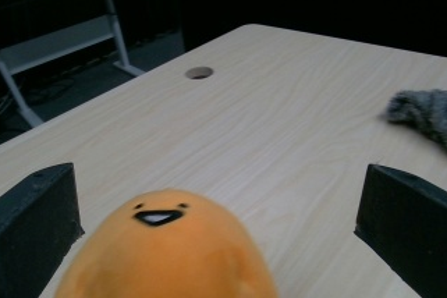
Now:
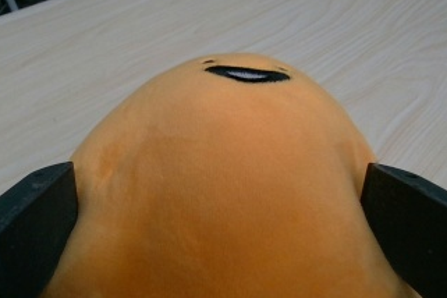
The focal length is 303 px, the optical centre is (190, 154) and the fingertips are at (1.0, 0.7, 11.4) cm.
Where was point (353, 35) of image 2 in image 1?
[288, 126]
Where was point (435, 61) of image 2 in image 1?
[349, 143]
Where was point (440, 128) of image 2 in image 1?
[350, 202]
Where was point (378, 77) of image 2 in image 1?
[305, 162]
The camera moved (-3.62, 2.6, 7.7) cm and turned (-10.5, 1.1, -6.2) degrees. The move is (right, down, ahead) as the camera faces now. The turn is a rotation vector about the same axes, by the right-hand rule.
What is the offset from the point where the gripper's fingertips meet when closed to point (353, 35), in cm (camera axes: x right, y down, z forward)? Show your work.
Match in image 1: (288, 126)
Lens distortion: small
Corrected for the turn = (288, 126) rotated by (10.5, -1.1, 6.2) degrees = (290, 80)
Disparity in x = 290 - 353 = -63 px
Pixels from centre = 290 - 190 = 100 px
Depth = (focal length * move right - pixels from centre * move ahead) / disparity = (303 * (-3.62) - 100 * 7.7) / (-63) = (-1096.86 - 770) / (-63) = -1866.86 / (-63) = 29.6 cm
Right of the camera = (x - centre x) * depth / focal length = (353 - 190) * 29.6 / 303 = 15.9 cm
Down from the camera = (y - centre y) * depth / focal length = (35 - 154) * 29.6 / 303 = -11.6 cm
From the fingertips = (right, down, depth) - fingertips = (15.9, -11.6, 29.6) - (1.0, 0.7, 11.4) = (14.9, -12.3, 18.2) cm
Between the fingers? no
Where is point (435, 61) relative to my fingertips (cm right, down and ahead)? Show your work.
Match in image 1: (349, 143)
Lens distortion: small
Corrected for the turn = (349, 143) rotated by (10.5, -1.1, 6.2) degrees = (348, 104)
Disparity in x = 348 - 435 = -87 px
Pixels from centre = 348 - 190 = 158 px
Depth = (focal length * move right - pixels from centre * move ahead) / disparity = (303 * (-3.62) - 158 * 7.7) / (-87) = (-1096.86 - 1216.6) / (-87) = -2313.46 / (-87) = 26.6 cm
Right of the camera: about 21.7 cm
Down from the camera: about -8.3 cm
From the fingertips = (right, down, depth) - fingertips = (21.7, -8.3, 26.6) - (1.0, 0.7, 11.4) = (20.7, -9.0, 15.2) cm
Between the fingers? no
